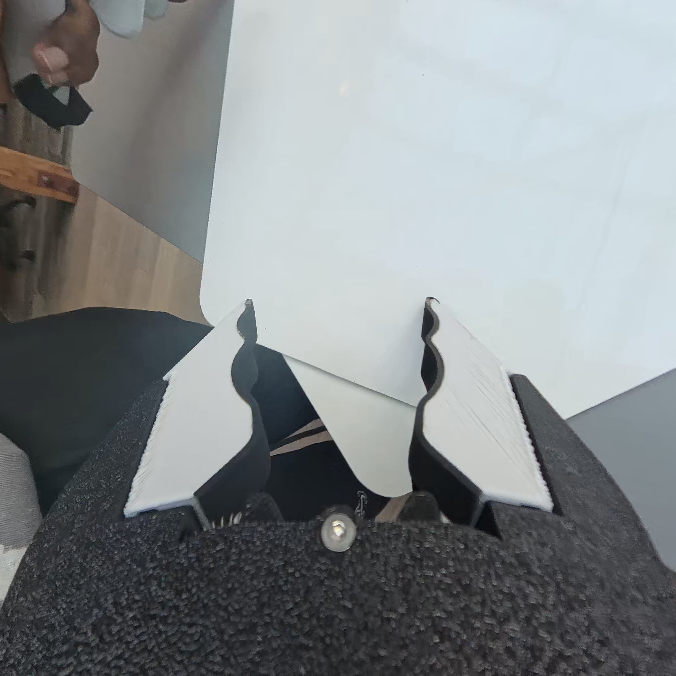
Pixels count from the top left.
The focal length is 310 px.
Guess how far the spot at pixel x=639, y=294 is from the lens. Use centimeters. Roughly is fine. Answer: 12 cm
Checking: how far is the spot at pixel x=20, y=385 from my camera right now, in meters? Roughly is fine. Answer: 0.19 m
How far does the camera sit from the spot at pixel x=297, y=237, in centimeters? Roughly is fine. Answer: 19 cm
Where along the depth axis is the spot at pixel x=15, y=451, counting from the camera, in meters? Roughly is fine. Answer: 0.17 m
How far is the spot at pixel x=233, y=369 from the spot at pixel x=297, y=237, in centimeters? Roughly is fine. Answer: 12 cm
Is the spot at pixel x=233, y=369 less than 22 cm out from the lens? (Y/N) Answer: Y
